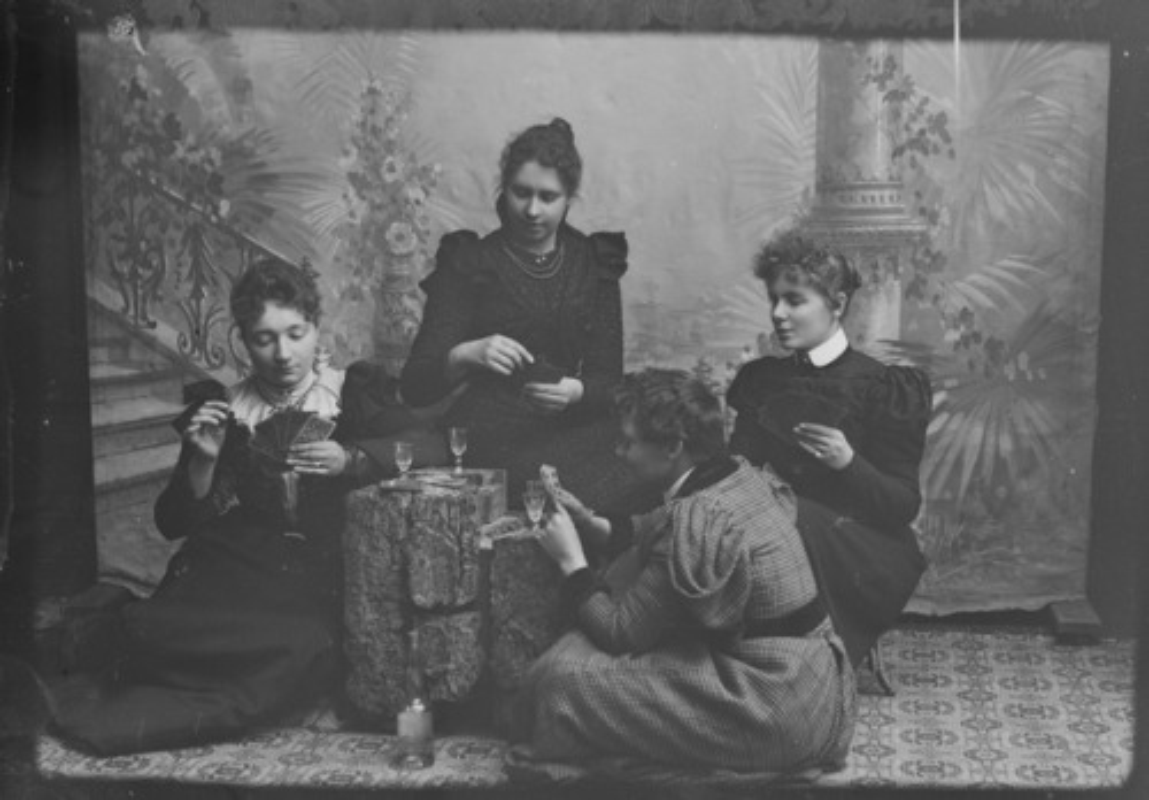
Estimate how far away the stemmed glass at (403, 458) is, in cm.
405.9
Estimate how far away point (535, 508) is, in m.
4.00
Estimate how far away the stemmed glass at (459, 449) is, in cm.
406.6
